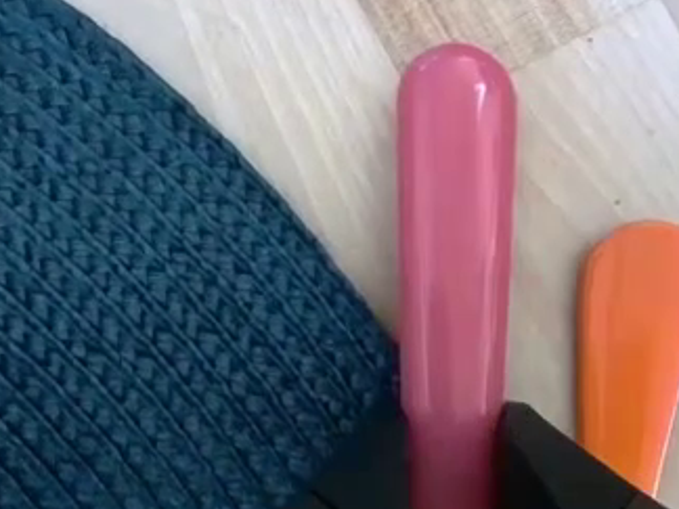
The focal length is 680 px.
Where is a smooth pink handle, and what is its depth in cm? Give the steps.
Pixel: (455, 93)
Opposite edges: (401, 363), (504, 363)
Apparent span = 504 - 401 = 103 px
Actual span ~ 1.5 cm
Distance from the camera = focal length * actual span / apparent span = 680 * 1.5 / 103 = 9.9 cm
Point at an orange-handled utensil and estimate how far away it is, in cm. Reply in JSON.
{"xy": [648, 269], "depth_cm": 10.9}
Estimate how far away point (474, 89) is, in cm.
9.2
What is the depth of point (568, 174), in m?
0.116
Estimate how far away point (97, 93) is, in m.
0.106
